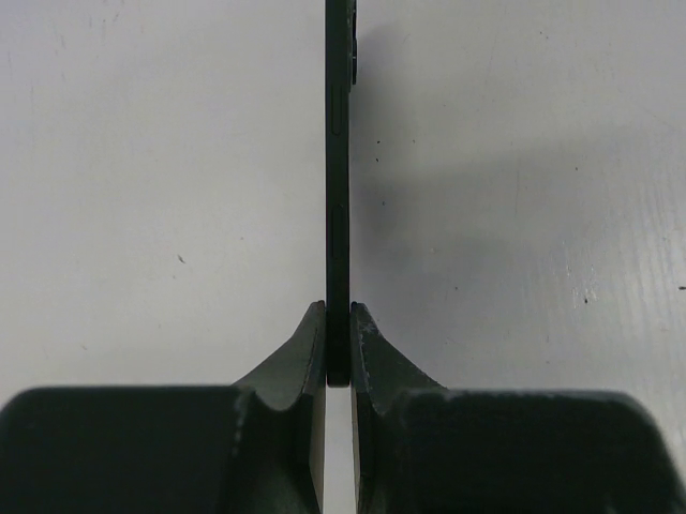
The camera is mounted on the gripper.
Along the viewing direction, how far away is the thin dark slab located at (340, 161) in inches?
5.3 in.

How far away does the white table located at (162, 172) sit from the point where this was shot in inches?
10.9 in.

How far is the white table located at (162, 172) from the thin dark slab located at (340, 161) in inches?
7.3 in.

Would you say the spot at pixel (641, 252) lies more than 9 in from where the camera is? True or false?
False.

9 in — is the spot at pixel (30, 282) closer than that to the camera? True or false?
False.

Say the depth of the spot at pixel (491, 23). Measure in inches.
6.9 in.

